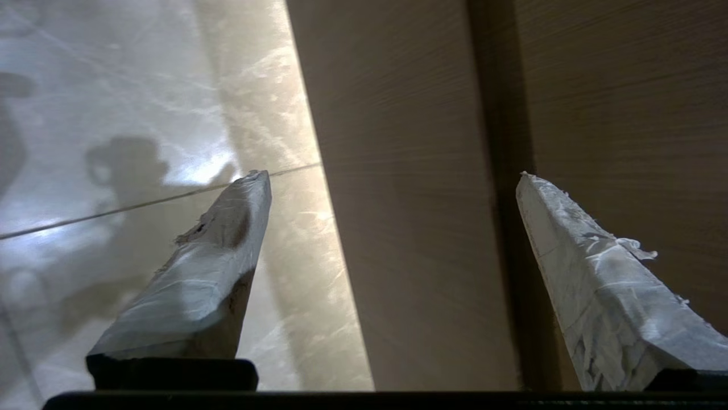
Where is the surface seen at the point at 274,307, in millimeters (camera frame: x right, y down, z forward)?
(-153, 168, 612)

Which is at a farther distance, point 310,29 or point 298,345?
point 298,345

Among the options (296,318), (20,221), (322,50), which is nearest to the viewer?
(322,50)

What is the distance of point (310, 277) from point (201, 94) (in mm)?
338

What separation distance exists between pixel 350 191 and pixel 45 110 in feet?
1.377

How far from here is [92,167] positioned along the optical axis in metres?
0.493

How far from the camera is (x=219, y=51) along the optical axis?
0.552 meters

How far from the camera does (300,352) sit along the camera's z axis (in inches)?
25.07

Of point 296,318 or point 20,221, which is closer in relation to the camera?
point 20,221

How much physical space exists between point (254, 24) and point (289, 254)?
1.214 feet

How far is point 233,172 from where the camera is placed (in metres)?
0.573

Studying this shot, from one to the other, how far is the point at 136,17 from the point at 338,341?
59.6cm

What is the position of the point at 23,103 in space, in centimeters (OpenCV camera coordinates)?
(-43.1, -12.9, 45.9)

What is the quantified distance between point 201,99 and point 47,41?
7.35 inches

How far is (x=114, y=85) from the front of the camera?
49.8 cm

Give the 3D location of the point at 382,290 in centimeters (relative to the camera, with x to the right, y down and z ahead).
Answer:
(1.7, 8.6, 37.5)

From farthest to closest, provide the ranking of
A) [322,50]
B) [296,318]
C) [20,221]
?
[296,318] > [20,221] > [322,50]

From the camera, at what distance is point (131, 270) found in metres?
0.520

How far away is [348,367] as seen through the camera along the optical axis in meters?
0.681

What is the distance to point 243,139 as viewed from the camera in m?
0.575

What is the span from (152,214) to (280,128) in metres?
0.230

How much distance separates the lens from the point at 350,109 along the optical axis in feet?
1.112
